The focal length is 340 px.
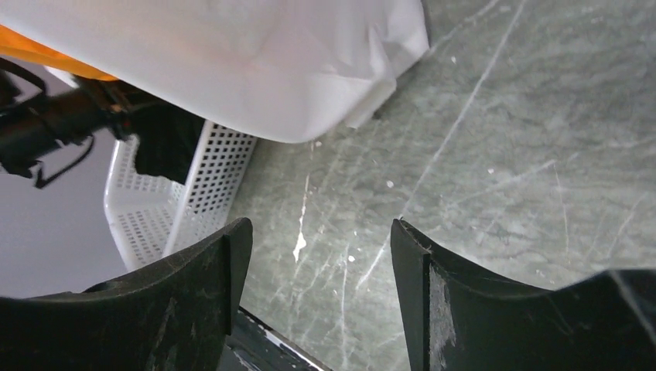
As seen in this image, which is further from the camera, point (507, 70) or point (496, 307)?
point (507, 70)

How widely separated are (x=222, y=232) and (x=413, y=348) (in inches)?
2.99

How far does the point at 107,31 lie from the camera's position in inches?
8.19

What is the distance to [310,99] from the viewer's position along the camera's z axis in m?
0.312

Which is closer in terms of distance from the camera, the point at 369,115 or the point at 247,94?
the point at 247,94

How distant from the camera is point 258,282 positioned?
0.476m

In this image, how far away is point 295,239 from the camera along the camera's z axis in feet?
1.412

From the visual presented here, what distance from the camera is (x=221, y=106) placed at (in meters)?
0.269

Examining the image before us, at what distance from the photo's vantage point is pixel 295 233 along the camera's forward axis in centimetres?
43.1

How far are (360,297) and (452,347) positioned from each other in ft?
0.994

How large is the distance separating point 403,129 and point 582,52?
0.152 metres

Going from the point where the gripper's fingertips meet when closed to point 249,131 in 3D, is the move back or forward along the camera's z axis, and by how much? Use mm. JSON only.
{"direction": "forward", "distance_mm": 139}

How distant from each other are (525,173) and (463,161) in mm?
51

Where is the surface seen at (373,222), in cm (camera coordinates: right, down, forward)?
(4.1, 4.1, 35.6)

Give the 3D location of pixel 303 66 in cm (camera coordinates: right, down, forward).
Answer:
(-2.9, -11.1, 31.6)

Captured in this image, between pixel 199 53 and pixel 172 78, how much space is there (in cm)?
3.5

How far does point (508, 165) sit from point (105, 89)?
0.444 meters

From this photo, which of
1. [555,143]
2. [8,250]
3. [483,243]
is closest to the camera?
[555,143]

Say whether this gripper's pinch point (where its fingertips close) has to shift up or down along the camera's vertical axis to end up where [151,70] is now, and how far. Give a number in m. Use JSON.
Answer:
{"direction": "up", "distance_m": 0.097}

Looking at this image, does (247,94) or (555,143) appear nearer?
(555,143)

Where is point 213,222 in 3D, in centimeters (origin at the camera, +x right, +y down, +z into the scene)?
(-18.1, 5.8, 50.1)

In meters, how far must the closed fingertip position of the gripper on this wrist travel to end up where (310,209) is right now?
0.268

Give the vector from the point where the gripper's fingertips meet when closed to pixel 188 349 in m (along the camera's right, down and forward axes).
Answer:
(-0.031, 0.023, -0.066)

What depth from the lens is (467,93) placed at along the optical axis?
0.297 meters

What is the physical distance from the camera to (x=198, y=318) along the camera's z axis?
0.295 ft

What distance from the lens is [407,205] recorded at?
1.087ft

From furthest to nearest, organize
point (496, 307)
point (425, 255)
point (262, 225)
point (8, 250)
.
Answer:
point (8, 250), point (262, 225), point (425, 255), point (496, 307)
